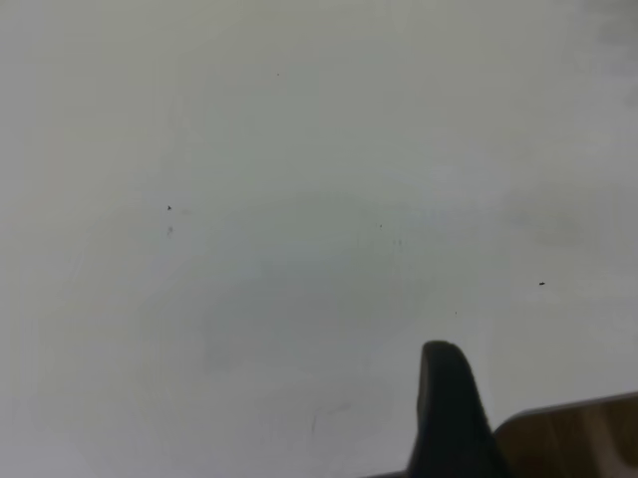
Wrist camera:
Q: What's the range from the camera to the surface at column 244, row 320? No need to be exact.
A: 45 cm from the camera.
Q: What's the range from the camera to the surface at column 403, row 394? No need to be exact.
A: 42 cm from the camera.
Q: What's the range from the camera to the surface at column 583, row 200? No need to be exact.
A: 48 cm from the camera.
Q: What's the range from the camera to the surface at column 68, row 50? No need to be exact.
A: 58 cm from the camera.
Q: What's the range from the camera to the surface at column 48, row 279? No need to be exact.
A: 47 cm from the camera.
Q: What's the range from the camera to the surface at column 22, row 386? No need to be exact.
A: 44 cm from the camera.
